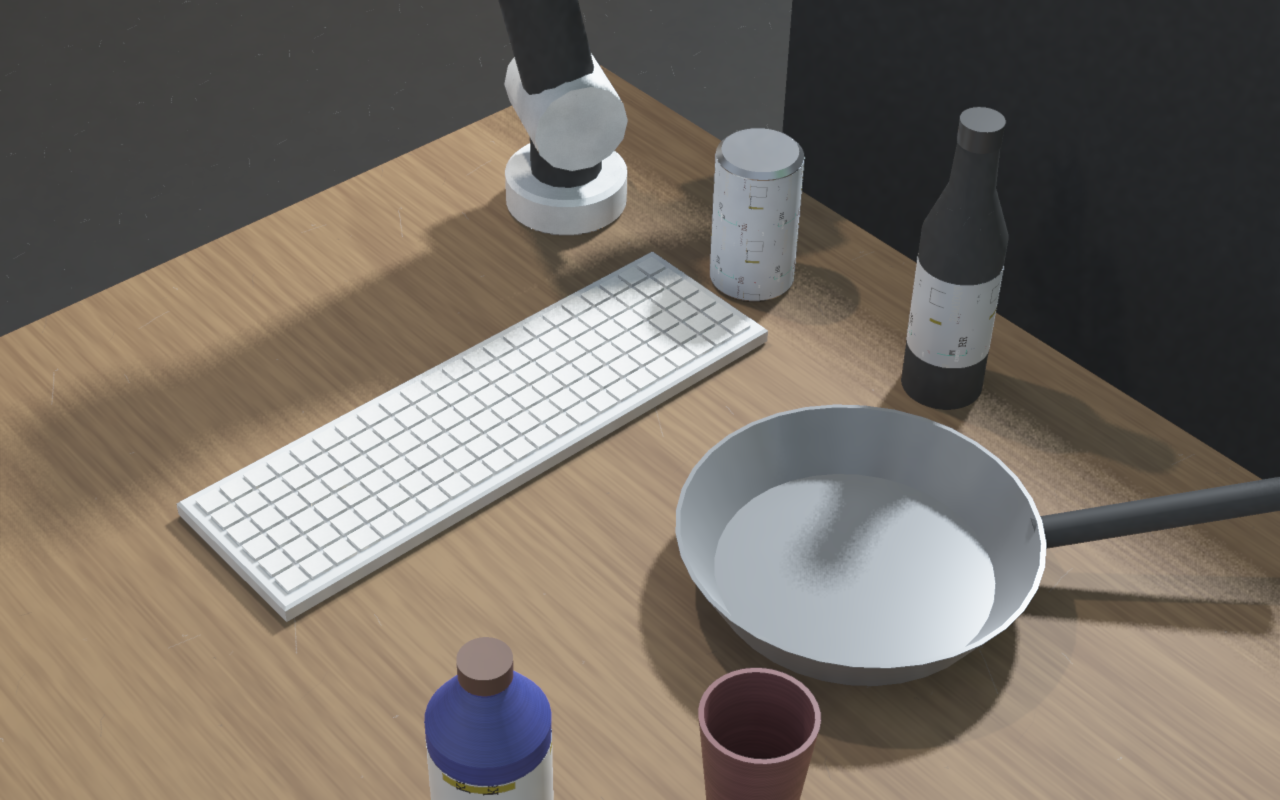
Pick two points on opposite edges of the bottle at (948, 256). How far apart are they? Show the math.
Actual size ≈ 5.9 cm
Edge pixels: (918, 252), (1003, 264)
Size in pixels = √((1003 - 918)² + (264 - 252)²) = 86 px
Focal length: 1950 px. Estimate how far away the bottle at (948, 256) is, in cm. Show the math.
Depth = focal length · actual size / size in pixels = 1950 · 5.9 / 86 = 133.8 cm
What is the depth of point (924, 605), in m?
1.274
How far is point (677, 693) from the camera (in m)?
1.220
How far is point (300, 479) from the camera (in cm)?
133.5
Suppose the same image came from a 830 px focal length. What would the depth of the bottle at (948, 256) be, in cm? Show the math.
Depth = focal length · actual size / size in pixels = 830 · 5.9 / 86 = 56.9 cm
